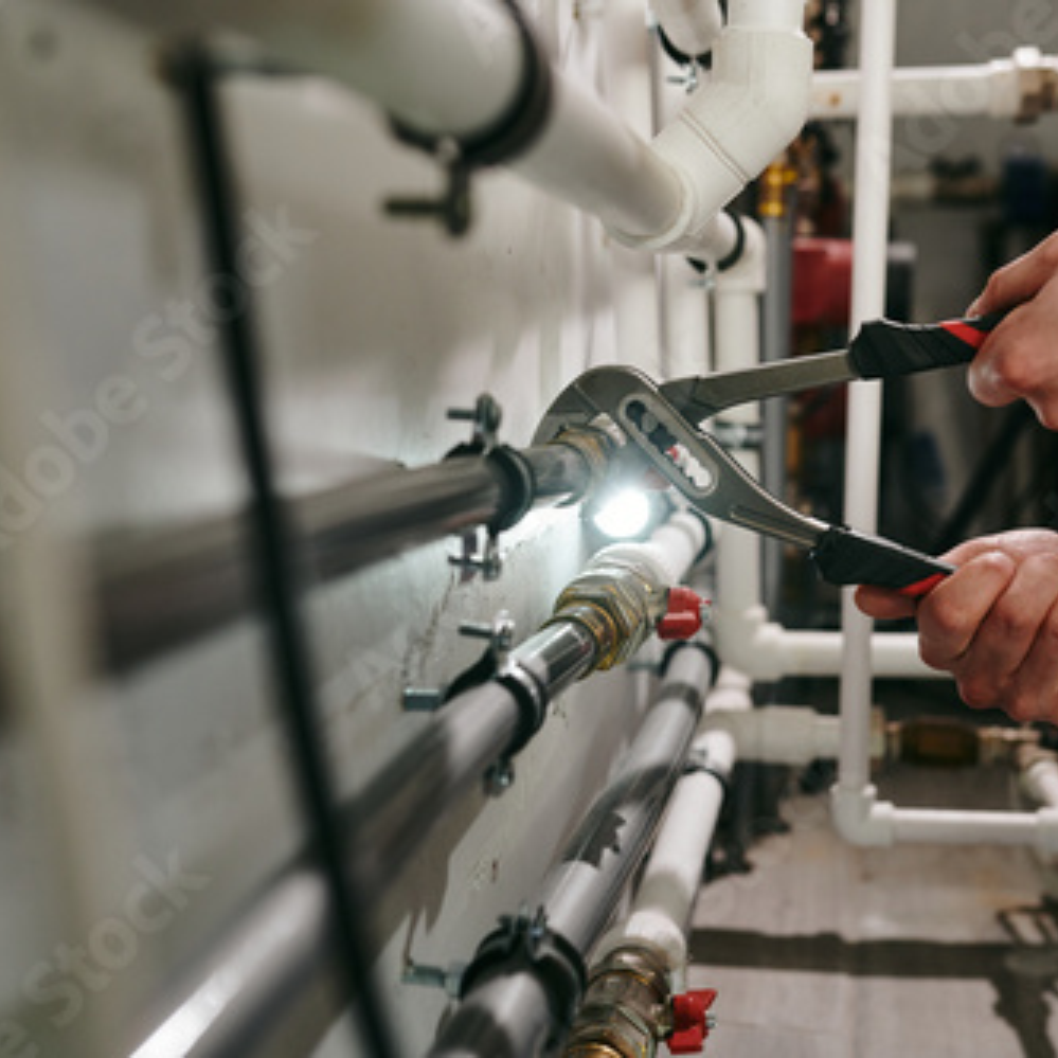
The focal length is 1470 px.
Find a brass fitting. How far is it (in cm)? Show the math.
Pixel: (614, 602)
Opposite edges: (598, 665), (627, 548)
Size in pixels = sqrt((627 - 598)^2 + (665 - 548)^2) = 121 px
Actual size: about 6.1 cm
Depth = focal length * actual size / size in pixels = 1470 * 6.1 / 121 = 74.1 cm
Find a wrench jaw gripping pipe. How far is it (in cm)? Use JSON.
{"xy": [738, 494], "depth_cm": 65.8}
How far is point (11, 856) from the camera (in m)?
0.443
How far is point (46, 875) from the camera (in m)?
0.452
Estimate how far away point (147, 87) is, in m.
0.475
